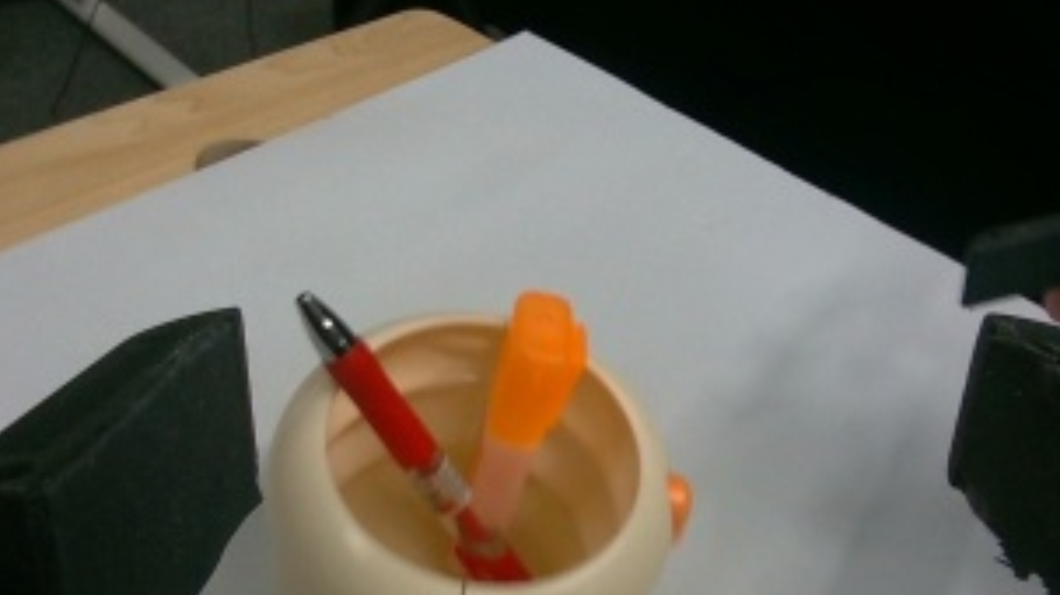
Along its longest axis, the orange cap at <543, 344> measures 4.1 cm.
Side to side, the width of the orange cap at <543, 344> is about 2.0 cm.
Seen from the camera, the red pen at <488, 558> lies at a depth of 21.6 cm.
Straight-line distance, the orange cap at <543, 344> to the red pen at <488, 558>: 7.0 cm.
